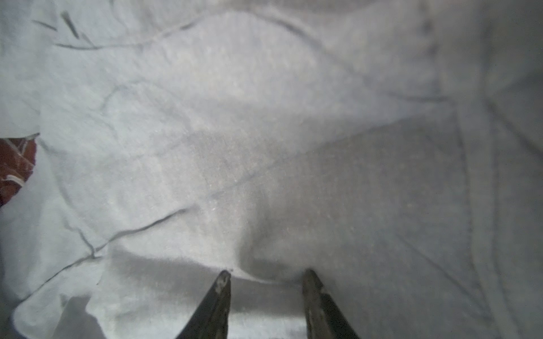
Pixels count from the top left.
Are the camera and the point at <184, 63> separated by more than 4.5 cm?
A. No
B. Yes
B
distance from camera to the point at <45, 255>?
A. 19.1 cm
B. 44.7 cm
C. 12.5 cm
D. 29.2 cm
A
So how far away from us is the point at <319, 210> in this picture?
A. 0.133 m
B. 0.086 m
B
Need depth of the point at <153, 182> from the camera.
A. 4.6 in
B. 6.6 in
A
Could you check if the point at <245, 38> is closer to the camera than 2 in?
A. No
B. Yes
A
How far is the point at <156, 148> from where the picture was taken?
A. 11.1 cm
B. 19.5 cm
A
